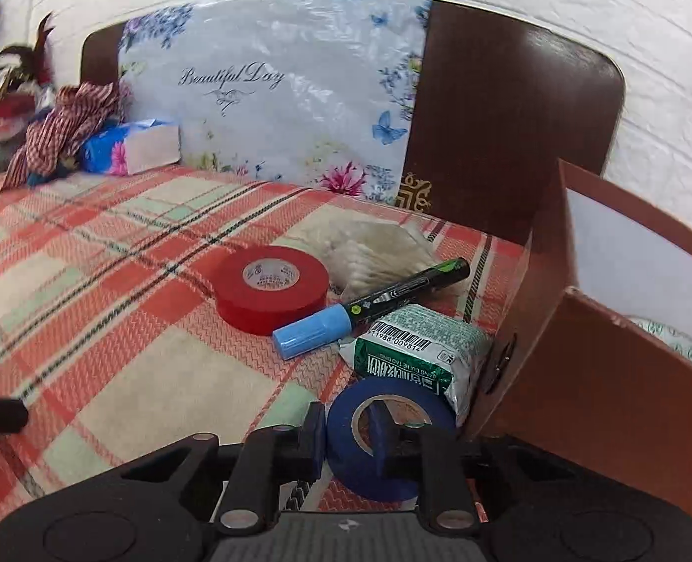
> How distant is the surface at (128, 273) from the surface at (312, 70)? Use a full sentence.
A straight line from the surface at (312, 70) to the surface at (128, 273) would be 29.5 cm long.
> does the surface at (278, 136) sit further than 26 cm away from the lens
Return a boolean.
true
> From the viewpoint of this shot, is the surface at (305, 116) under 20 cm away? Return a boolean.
false
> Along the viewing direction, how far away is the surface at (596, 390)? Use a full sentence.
The surface at (596, 390) sits 7.9 cm from the camera.
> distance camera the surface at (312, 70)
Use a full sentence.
From where the picture was taken, the surface at (312, 70) is about 37.2 cm away.
